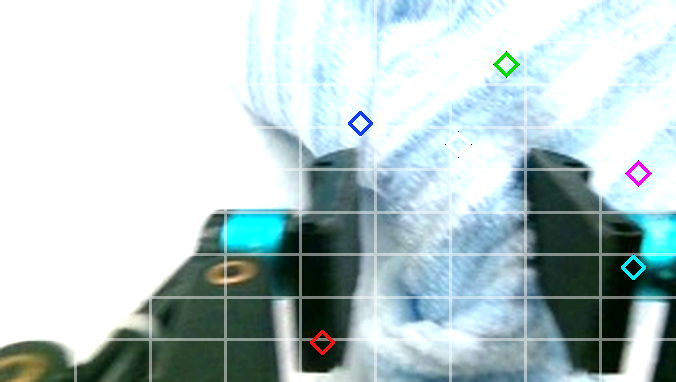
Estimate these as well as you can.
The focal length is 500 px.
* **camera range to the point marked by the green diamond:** 10.7cm.
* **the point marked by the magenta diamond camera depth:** 10.1cm.
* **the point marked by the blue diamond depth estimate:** 10.2cm.
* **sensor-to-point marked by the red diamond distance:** 7.8cm.
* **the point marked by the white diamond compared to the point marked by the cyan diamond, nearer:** The point marked by the cyan diamond.
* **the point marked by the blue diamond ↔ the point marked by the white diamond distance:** 2.1cm.
